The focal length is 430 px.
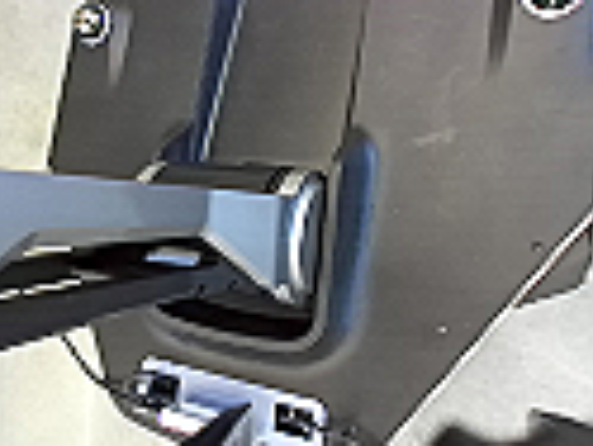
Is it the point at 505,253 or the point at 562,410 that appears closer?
the point at 505,253

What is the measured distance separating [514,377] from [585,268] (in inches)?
12.87

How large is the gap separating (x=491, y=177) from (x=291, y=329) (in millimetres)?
233

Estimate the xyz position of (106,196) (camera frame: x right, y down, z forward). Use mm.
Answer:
(-93, -13, 219)

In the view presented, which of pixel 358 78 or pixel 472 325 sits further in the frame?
pixel 358 78

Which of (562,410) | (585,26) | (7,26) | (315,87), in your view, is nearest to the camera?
(585,26)

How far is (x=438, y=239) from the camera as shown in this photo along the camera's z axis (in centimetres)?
37.5

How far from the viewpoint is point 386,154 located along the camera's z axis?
1.316 ft

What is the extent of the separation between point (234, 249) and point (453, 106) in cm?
23.8

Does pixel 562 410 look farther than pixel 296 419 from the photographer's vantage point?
Yes

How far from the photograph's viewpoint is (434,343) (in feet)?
1.197

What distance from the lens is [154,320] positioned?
497mm

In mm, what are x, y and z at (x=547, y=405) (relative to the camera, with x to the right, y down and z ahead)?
(362, 264, 591)

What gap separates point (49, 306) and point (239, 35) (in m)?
0.429

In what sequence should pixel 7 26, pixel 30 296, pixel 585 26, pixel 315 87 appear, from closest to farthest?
pixel 30 296
pixel 585 26
pixel 315 87
pixel 7 26

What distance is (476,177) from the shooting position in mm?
371

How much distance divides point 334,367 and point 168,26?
44.3 centimetres

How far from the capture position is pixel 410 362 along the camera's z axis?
370 mm

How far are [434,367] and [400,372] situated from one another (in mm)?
29

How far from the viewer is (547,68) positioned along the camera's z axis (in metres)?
0.359

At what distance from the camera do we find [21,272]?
0.275 m

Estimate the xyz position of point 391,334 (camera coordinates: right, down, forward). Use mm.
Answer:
(85, 100, 379)

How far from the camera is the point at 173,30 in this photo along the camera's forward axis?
0.532 meters
